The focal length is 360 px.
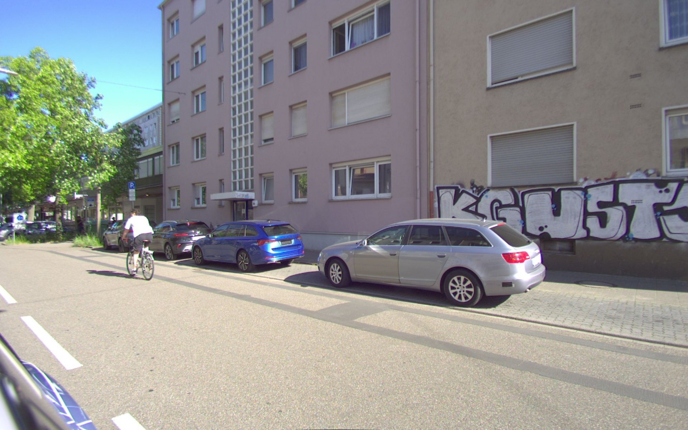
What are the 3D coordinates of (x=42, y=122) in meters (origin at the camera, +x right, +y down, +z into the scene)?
(-20.45, -6.11, 24.68)

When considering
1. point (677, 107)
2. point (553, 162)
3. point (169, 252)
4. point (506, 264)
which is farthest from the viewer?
point (169, 252)

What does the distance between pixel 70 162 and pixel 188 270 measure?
16195 millimetres

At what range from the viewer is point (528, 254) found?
228 inches

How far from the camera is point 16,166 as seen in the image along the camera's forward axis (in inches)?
929

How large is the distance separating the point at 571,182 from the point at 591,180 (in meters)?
0.44

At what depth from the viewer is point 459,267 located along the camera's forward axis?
617 centimetres

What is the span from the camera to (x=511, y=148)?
9791mm

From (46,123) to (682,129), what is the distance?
32.8 metres

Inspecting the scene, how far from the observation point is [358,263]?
745 cm

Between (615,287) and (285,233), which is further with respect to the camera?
(285,233)

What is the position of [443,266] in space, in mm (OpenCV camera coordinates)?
(1829, 891, 6271)

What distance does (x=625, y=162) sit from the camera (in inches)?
319

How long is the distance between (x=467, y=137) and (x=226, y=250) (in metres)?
7.89

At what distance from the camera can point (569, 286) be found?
7.31 meters

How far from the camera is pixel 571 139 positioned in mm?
8867

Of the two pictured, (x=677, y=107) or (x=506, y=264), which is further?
(x=677, y=107)

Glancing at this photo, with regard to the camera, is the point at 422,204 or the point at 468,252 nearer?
the point at 468,252

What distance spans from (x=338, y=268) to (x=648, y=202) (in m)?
6.95

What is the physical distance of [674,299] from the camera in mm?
6146

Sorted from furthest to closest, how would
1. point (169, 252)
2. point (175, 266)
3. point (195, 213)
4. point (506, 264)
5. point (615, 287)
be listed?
point (195, 213), point (169, 252), point (175, 266), point (615, 287), point (506, 264)

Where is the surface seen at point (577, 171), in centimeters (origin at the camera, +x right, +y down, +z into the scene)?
(580, -100, 869)

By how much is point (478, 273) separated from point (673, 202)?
5216 mm
